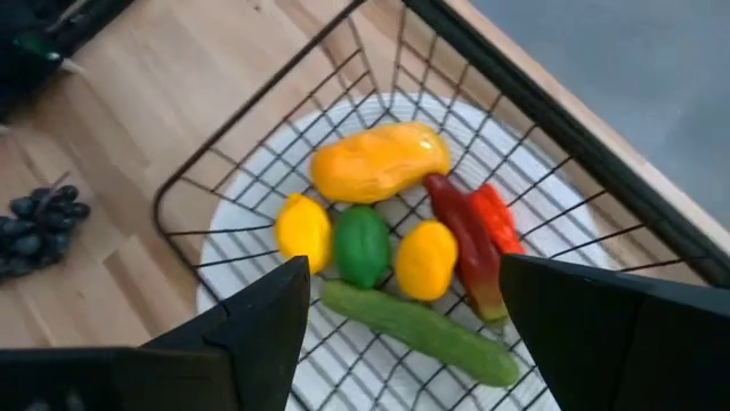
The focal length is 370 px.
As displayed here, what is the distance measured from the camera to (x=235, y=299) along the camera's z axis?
7.6 cm

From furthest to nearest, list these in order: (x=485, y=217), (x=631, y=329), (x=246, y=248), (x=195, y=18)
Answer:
(x=195, y=18)
(x=246, y=248)
(x=485, y=217)
(x=631, y=329)

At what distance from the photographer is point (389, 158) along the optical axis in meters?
0.302

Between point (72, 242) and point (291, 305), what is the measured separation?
412 millimetres

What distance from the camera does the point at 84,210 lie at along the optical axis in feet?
1.223

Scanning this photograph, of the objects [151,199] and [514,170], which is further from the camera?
[151,199]

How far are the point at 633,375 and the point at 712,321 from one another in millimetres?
17

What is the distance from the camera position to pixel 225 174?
1.214 feet

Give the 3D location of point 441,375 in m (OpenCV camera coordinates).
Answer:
(0.060, 0.144, 0.318)

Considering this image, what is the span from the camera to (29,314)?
0.371m

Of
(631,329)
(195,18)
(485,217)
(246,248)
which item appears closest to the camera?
(631,329)

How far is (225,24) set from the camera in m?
0.396

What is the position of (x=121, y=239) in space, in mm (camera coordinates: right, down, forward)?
(-255, 32, 372)

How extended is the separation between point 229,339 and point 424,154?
10.31 inches

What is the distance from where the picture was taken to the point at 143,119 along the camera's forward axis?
39.1cm

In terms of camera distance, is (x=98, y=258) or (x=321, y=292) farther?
(x=98, y=258)

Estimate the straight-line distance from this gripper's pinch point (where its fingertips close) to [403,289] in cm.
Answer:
19.7

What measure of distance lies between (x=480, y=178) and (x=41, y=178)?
1.505ft

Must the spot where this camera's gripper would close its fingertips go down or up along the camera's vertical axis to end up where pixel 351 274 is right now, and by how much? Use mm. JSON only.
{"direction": "down", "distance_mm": 36}

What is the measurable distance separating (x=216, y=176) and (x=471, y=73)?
0.271m

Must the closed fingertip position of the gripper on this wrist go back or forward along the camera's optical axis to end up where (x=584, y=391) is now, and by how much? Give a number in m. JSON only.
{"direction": "back", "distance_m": 0.037}

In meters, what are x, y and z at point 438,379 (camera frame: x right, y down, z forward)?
(0.057, 0.148, 0.318)

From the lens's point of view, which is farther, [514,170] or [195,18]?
[195,18]

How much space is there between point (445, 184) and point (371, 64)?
15.1 cm

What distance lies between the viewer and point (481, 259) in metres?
0.296

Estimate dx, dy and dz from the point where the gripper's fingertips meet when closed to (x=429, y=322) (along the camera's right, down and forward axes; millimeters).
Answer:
(34, 72, 183)

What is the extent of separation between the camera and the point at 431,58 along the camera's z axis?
362 millimetres
